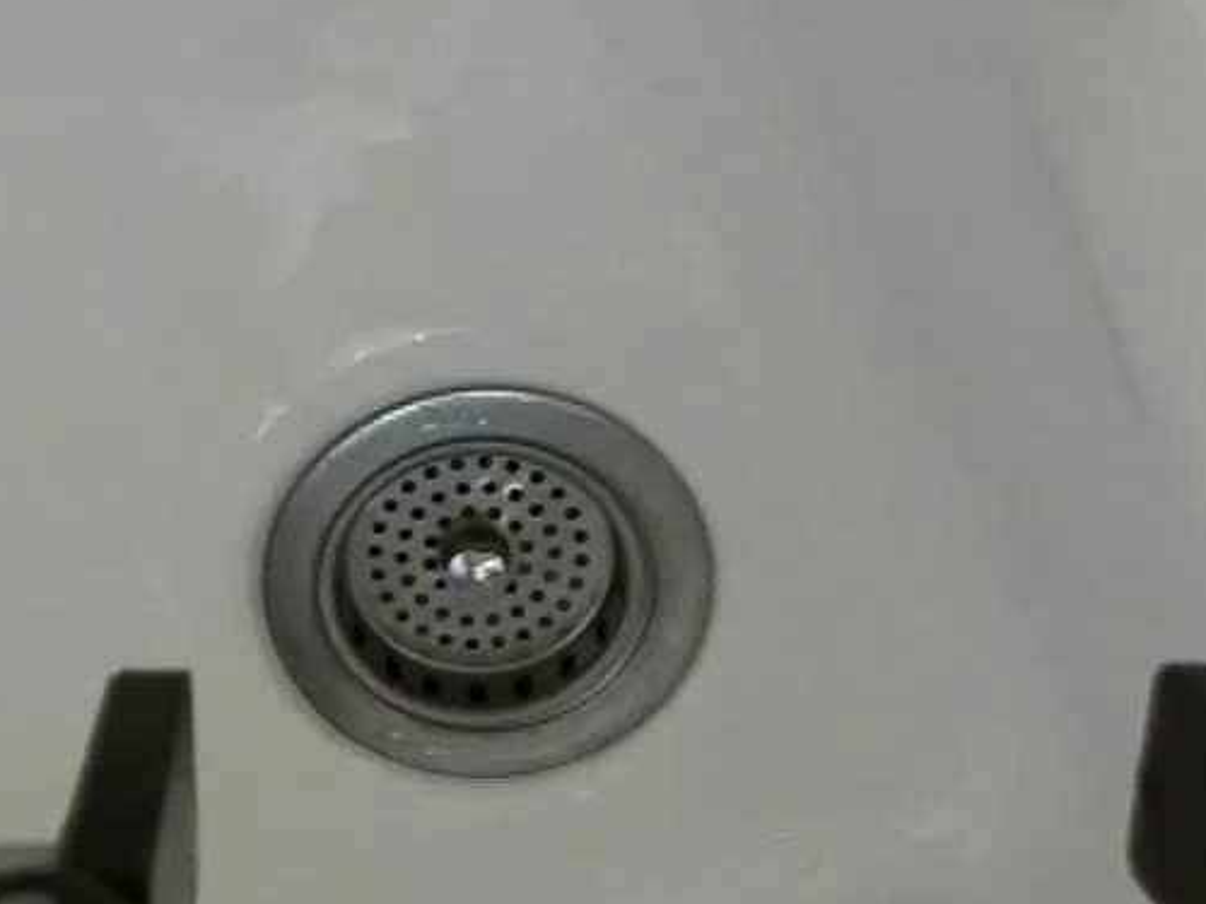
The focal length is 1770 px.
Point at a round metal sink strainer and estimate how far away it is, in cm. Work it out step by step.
Location: (490, 541)
Edges: (269, 619), (707, 546)
Span in pixels = √((707 - 269)² + (619 - 546)²) = 444 px
True span ≈ 11.2 cm
Distance from the camera = focal length · true span / span in pixels = 1770 · 11.2 / 444 = 44.6 cm
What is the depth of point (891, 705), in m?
0.460
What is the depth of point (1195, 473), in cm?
24.8
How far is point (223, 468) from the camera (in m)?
0.435
